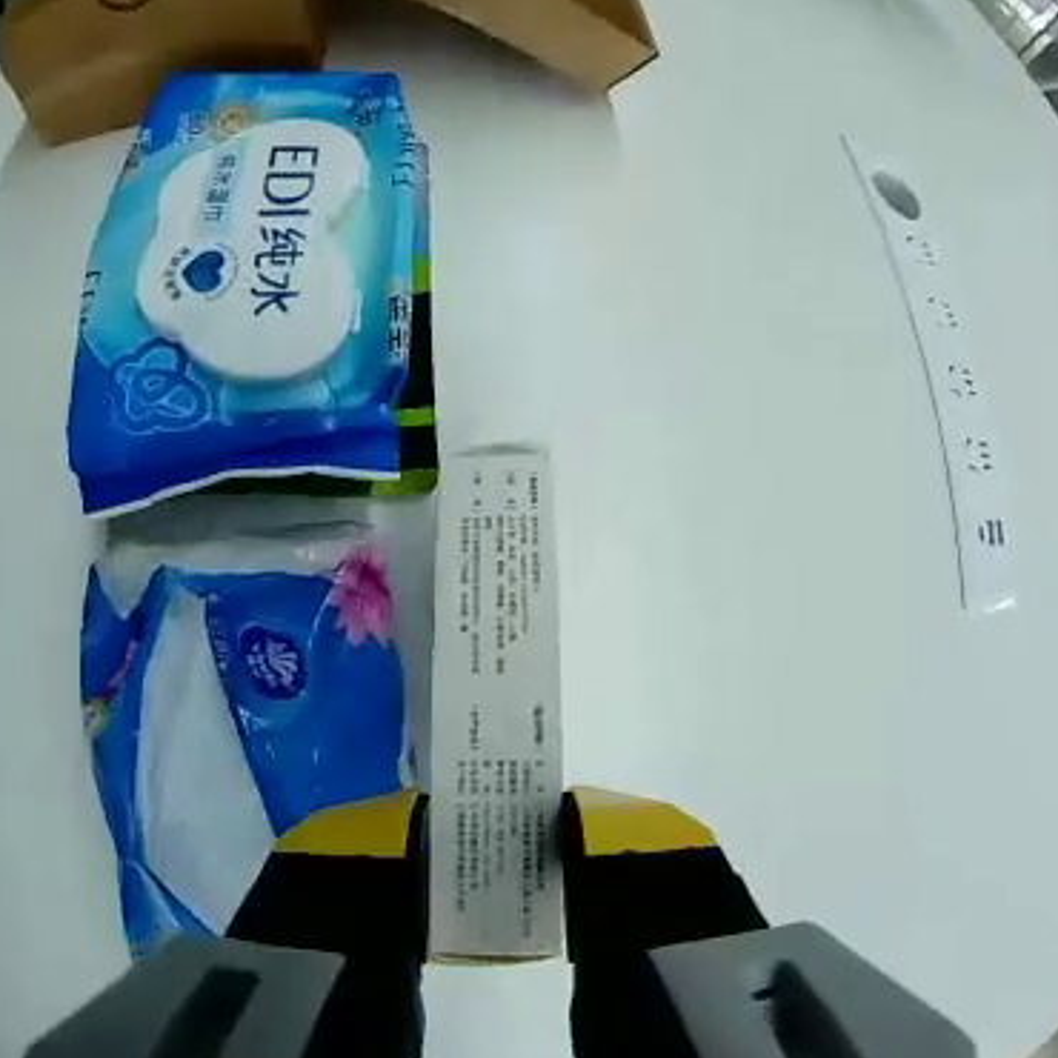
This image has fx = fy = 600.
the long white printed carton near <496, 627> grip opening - 2.6 cm.
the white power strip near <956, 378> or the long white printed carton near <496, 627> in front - The long white printed carton.
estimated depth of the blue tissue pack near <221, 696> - 13.1 cm.
